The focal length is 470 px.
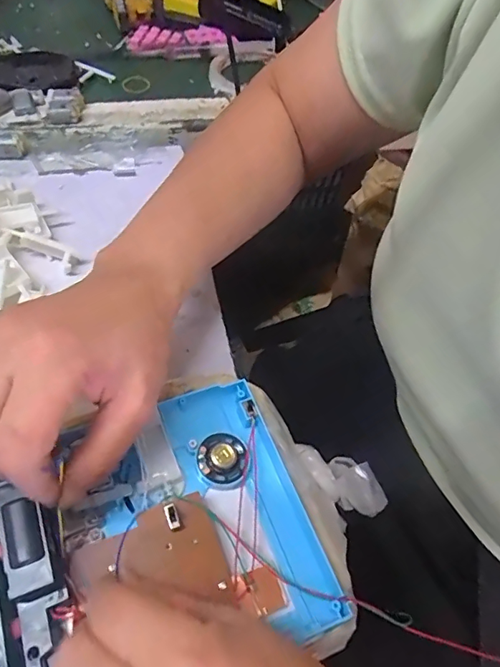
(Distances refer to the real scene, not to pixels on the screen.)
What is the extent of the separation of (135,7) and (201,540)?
59.5cm

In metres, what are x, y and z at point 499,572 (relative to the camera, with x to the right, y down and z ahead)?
(0.157, 0.152, 0.320)

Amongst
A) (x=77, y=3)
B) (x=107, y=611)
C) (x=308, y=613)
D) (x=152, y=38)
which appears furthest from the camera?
(x=77, y=3)

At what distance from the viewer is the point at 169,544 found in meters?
0.235

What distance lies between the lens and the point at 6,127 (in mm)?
422

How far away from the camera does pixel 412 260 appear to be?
10.07 inches

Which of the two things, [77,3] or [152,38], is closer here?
[152,38]

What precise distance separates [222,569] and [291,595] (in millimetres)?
36

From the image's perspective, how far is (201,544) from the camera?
0.237 meters

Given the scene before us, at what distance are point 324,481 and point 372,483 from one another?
0.028 meters

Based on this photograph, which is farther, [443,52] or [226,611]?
[443,52]

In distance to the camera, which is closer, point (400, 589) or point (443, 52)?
point (443, 52)

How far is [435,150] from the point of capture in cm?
23.6

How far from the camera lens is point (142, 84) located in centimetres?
51.2

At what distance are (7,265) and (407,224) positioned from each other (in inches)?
10.51

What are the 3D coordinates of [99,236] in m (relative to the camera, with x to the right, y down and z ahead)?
(-0.129, -0.083, 0.391)

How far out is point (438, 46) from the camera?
24.1cm

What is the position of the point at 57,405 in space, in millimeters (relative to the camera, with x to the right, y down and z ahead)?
(-76, 28, 180)

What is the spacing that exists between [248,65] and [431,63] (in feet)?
1.194

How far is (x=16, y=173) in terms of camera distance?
41.5 centimetres

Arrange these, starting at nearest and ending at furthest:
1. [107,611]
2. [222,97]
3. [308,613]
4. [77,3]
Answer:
[107,611] → [308,613] → [222,97] → [77,3]

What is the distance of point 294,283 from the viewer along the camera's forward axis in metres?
1.126
